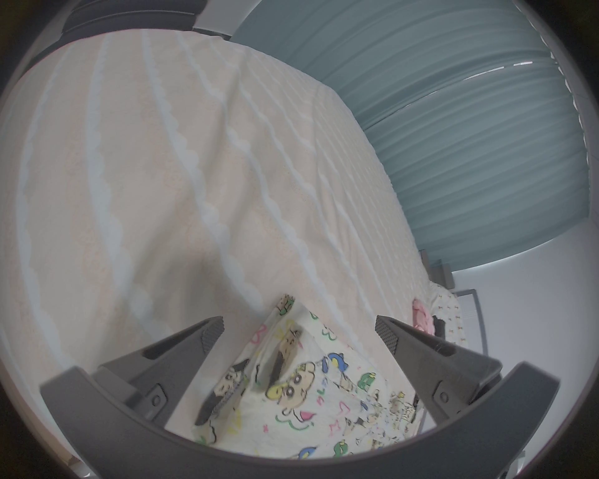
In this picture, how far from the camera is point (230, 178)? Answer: I'd say 14.7 cm.
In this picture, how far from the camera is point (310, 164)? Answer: I'd say 26.5 cm.
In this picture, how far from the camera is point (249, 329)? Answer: I'd say 12.4 cm.
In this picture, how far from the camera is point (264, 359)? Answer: I'd say 10.9 cm.
